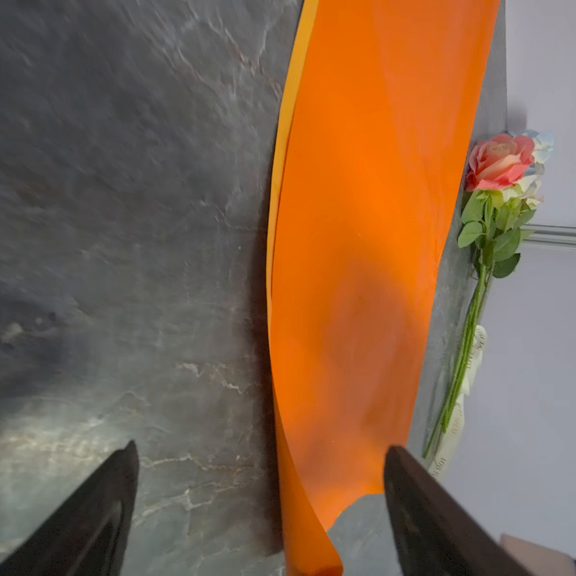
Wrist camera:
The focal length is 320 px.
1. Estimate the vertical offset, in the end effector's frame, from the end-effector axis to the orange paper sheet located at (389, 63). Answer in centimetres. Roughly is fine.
up by 11 cm
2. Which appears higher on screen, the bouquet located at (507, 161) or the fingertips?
the bouquet located at (507, 161)
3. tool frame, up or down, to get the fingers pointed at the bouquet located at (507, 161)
up
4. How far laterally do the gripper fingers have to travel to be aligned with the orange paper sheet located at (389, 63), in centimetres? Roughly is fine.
right by 10 cm
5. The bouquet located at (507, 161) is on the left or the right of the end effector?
right
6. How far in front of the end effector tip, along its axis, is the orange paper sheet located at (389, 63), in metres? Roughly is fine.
about 0.19 m
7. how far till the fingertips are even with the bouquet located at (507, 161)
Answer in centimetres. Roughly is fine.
about 33 cm
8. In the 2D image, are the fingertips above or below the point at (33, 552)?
above
